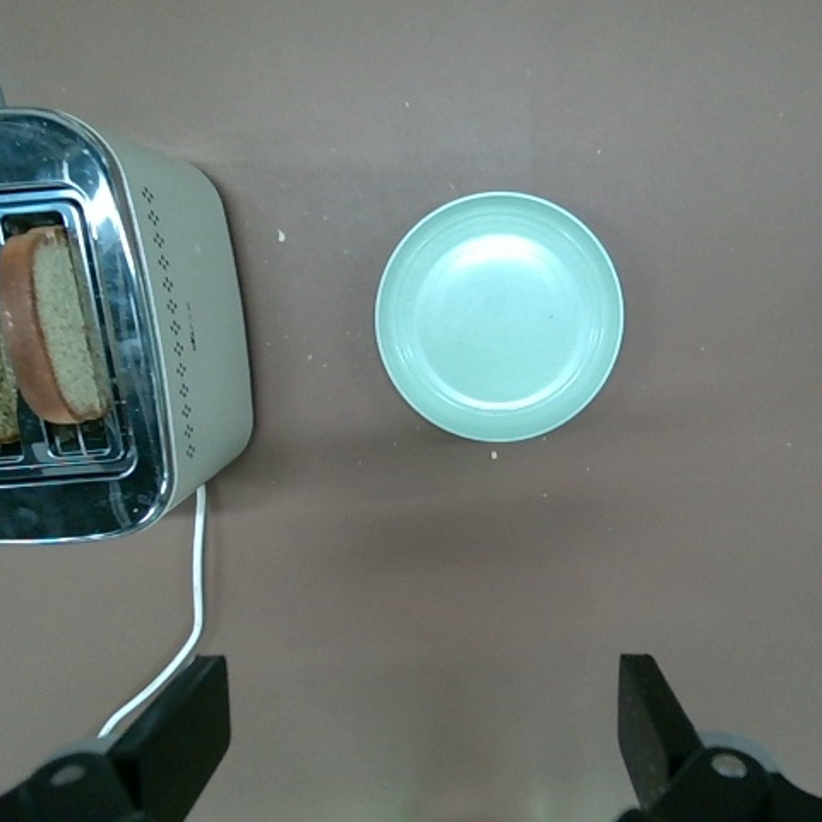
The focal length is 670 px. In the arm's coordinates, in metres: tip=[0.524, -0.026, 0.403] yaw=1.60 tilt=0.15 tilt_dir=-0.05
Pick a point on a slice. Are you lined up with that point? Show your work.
Slice: pixel (48, 329)
Going straight down, the gripper lands at: (461, 378)
Offset right in the picture ≈ -0.204 m
Offset up in the picture ≈ 0.069 m
Picture right, in the arm's axes = (cos(yaw), sin(yaw)) = (cos(1.60), sin(1.60)) = (-0.029, 1.000)
Picture up, in the arm's axes = (-sin(yaw), cos(yaw)) = (-1.000, -0.029)
Move = offset right · picture right + offset up · picture up = -0.204 · (-0.029, 1.000) + 0.069 · (-1.000, -0.029) = (-0.063, -0.206) m
Goal = tip + move = (0.524, -0.026) + (-0.063, -0.206) = (0.461, -0.232) m
Distance to move = √((-0.063)² + (-0.206)²) = 0.215 m
Lined up (within 0.02 m)? 0.215 ≥ 0.02, so no
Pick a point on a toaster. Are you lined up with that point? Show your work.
Toaster: pixel (0, 172)
Going straight down, the gripper lands at: (461, 378)
Offset right in the picture ≈ -0.240 m
Offset up in the picture ≈ 0.150 m
Picture right, in the arm's axes = (cos(yaw), sin(yaw)) = (cos(1.60), sin(1.60)) = (-0.029, 1.000)
Picture up, in the arm's axes = (-sin(yaw), cos(yaw)) = (-1.000, -0.029)
Move = offset right · picture right + offset up · picture up = -0.240 · (-0.029, 1.000) + 0.150 · (-1.000, -0.029) = (-0.143, -0.244) m
Goal = tip + move = (0.524, -0.026) + (-0.143, -0.244) = (0.381, -0.270) m
Distance to move = √((-0.143)² + (-0.244)²) = 0.283 m
Lined up (within 0.02 m)? 0.283 ≥ 0.02, so no
